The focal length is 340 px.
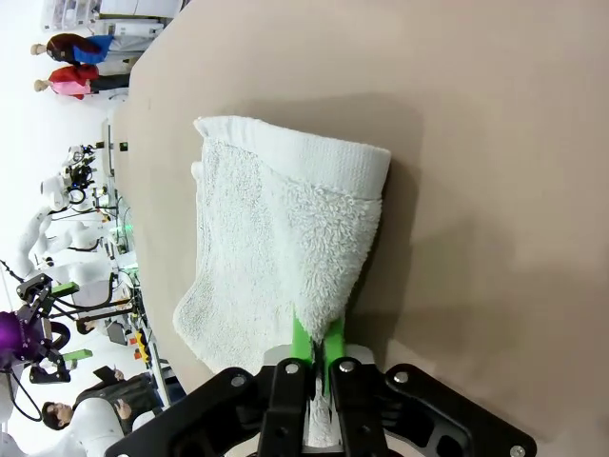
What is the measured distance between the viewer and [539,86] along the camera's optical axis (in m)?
0.08

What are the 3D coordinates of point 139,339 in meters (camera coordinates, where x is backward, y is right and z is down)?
(-1.791, -0.973, 0.613)

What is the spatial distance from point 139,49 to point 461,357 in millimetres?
4896

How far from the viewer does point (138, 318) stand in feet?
6.24

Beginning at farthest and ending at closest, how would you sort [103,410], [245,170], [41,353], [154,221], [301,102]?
[103,410] → [154,221] → [41,353] → [245,170] → [301,102]

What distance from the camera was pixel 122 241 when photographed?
218.9 centimetres

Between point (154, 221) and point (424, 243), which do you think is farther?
point (154, 221)

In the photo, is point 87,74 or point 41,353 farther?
point 87,74

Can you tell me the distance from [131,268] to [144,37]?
11.359 feet

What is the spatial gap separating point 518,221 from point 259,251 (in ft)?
0.44

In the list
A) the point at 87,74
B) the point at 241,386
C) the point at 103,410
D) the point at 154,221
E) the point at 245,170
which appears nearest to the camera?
the point at 241,386

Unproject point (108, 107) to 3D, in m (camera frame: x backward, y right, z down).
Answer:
(-4.249, -2.906, -1.858)

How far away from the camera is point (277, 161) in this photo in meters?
0.16

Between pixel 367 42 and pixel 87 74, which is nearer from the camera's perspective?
pixel 367 42

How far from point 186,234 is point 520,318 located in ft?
1.09

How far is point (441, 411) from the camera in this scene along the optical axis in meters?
0.08

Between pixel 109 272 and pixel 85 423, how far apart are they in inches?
48.95

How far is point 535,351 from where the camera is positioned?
91 millimetres

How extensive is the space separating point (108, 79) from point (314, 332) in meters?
5.05

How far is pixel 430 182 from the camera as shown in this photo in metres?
0.12

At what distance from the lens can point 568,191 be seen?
0.256 feet

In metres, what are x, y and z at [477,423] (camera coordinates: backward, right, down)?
(-0.074, 0.045, 0.050)

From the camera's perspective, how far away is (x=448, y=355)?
0.393 ft
